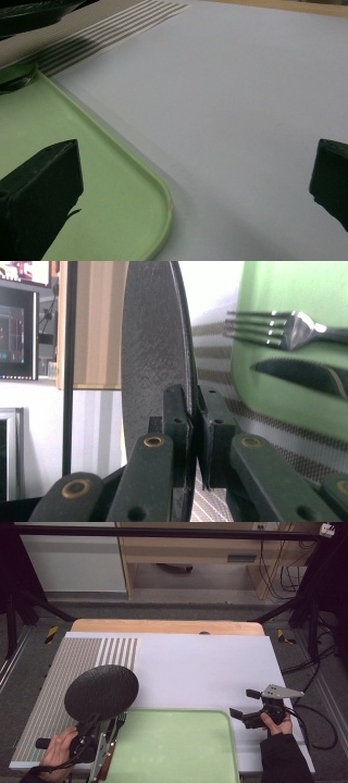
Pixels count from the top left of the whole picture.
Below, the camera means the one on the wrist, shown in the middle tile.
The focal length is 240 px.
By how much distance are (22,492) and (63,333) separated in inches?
36.54

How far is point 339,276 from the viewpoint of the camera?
128 mm

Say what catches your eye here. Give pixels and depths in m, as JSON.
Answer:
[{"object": "monitor", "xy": [9, 332], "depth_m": 1.548}]

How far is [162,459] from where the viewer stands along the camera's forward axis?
65 mm

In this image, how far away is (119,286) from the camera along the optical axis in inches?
57.60

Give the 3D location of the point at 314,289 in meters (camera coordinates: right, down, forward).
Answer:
(0.082, -0.060, 0.140)

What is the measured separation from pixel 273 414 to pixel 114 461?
1.528 m

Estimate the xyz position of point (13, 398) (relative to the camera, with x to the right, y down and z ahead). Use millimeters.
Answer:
(-868, 38, 1238)

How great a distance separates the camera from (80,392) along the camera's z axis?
1.416 metres

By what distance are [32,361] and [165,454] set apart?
73.58 inches

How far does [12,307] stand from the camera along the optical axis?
60.56 inches

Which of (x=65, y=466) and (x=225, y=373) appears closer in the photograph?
(x=225, y=373)

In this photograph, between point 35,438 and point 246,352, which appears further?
point 35,438

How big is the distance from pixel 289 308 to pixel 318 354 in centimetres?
3.7

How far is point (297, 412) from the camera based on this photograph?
0.479ft

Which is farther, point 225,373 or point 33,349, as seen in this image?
point 33,349

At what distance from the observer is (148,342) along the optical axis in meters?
0.177

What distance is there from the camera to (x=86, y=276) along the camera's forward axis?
137.9 cm
